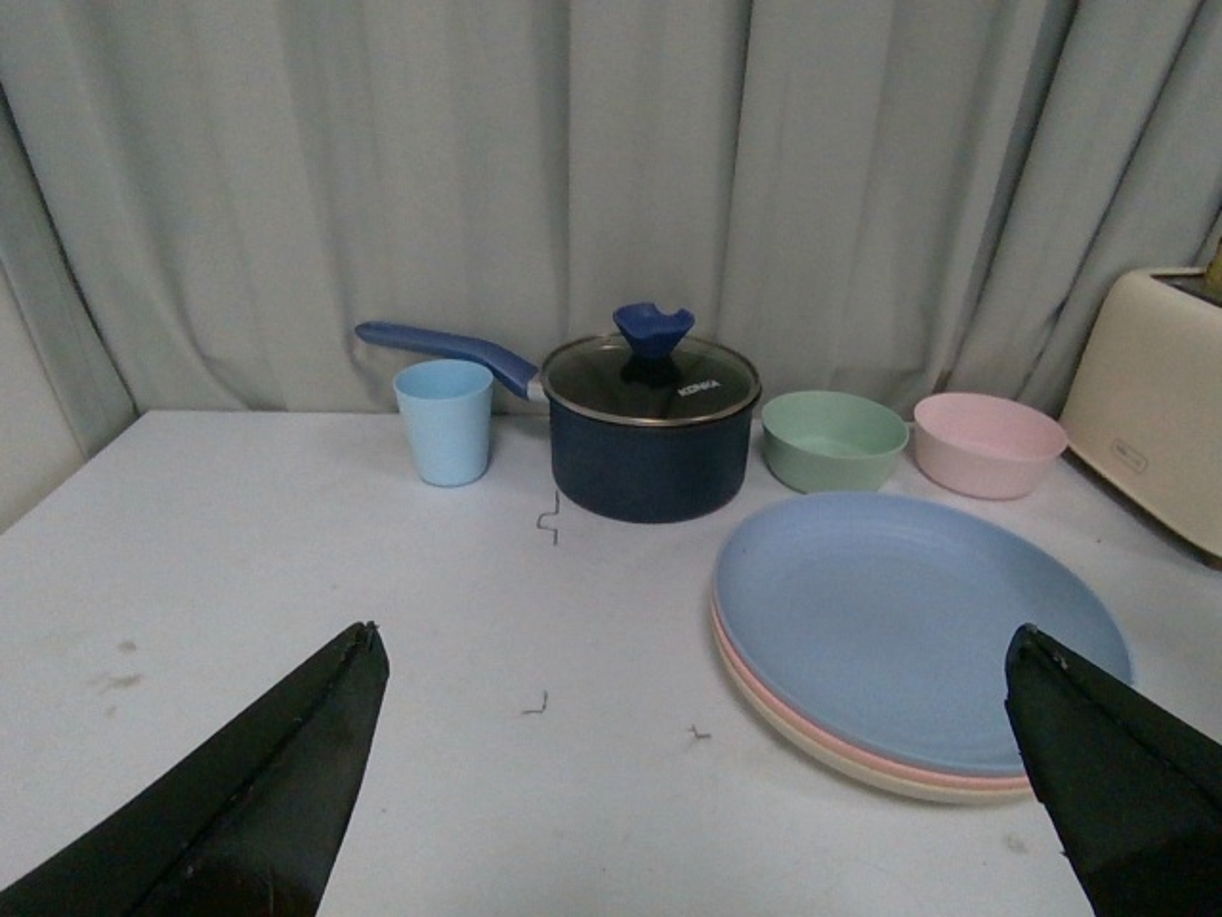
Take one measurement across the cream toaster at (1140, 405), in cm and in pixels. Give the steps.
Actual span ≈ 18.9 cm
Edge pixels: (1140, 272), (1140, 507)
Span in pixels = 507 - 272 = 235 px
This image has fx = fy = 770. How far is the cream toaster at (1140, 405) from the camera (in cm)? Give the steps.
Depth = focal length × actual span / span in pixels = 770 × 18.9 / 235 = 61.9 cm
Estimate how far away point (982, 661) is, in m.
0.441
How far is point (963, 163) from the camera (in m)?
0.580
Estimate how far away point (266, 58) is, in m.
0.518
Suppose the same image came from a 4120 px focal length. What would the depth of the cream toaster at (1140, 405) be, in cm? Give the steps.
Depth = focal length × actual span / span in pixels = 4120 × 18.9 / 235 = 331.4 cm
